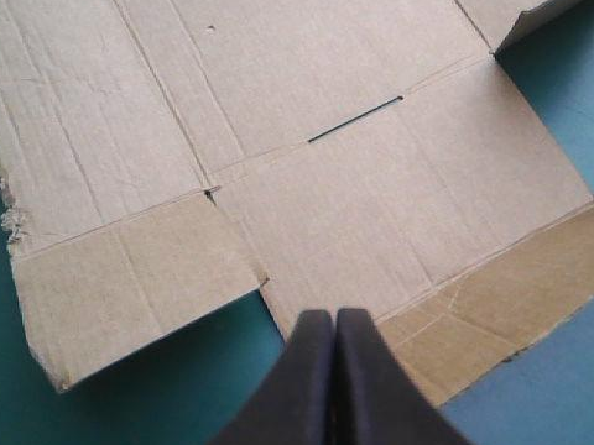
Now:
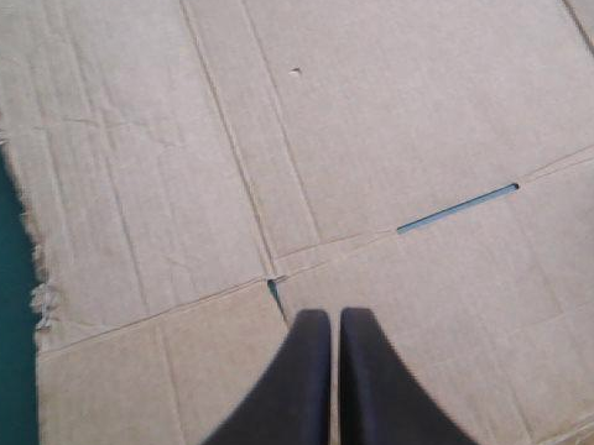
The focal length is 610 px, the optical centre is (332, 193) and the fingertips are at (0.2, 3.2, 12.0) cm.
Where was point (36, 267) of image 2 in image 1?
[3, 196]
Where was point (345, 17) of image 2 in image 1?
out of view
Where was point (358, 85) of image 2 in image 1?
[264, 34]
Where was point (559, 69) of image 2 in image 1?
[425, 7]
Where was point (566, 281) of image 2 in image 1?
[446, 163]
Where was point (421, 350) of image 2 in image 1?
[336, 227]
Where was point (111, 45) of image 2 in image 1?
[49, 20]
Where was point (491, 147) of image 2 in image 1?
[378, 71]
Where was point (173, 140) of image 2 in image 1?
[111, 89]
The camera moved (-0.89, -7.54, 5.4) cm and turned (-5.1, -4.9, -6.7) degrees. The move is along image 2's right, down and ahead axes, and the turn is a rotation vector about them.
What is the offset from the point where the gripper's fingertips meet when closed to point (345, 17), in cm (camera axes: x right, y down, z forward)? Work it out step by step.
Same point in image 1: out of view, so can't triangulate
Depth ≈ 31.0 cm
Right of the camera = (x - centre x) · depth / focal length = (345 - 332) · 31.0 / 610 = 0.7 cm
Down from the camera = (y - centre y) · depth / focal length = (17 - 193) · 31.0 / 610 = -8.9 cm
Offset = (right, down, depth) - fingertips = (0.7, -8.9, 31.0) - (0.2, 3.2, 12.0) = (0.5, -12.1, 19.0) cm
Would closing now pinch that exact spot? no
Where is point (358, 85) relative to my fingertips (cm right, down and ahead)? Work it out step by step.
Same point in image 1: (264, 34)
Lens distortion: small
Corrected for the turn = (264, 34) rotated by (5.1, 4.9, 6.7) degrees = (338, -29)
Disparity in y = -29 - 85 = -114 px
Pixels from centre = -29 - 193 = -222 px
Depth = (focal length · move down - pixels from centre · move ahead) / disparity = (610 · (-7.54) - (-222) · 5.4) / (-114) = (-4599.4 - (-1198.8)) / (-114) = -3400.6 / (-114) = 29.8 cm
Right of the camera = (x - centre x) · depth / focal length = (358 - 332) · 29.8 / 610 = 1.3 cm
Down from the camera = (y - centre y) · depth / focal length = (85 - 193) · 29.8 / 610 = -5.3 cm
Offset = (right, down, depth) - fingertips = (1.3, -5.3, 29.8) - (0.2, 3.2, 12.0) = (1.1, -8.5, 17.8) cm
Would closing now pinch that exact spot? no
